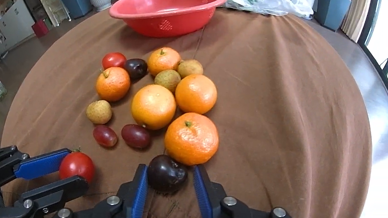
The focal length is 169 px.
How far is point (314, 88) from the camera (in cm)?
13.9
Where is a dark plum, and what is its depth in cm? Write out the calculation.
Position in the image: (167, 177)
Edges: (148, 164), (182, 186)
Apparent span = √((182 − 148)² + (186 − 164)²) = 40 px
Real span ≈ 2.6 cm
Distance = focal length × real span ÷ apparent span = 169 × 2.6 ÷ 40 = 11.0 cm
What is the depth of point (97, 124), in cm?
14.7
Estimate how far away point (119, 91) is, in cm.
15.2
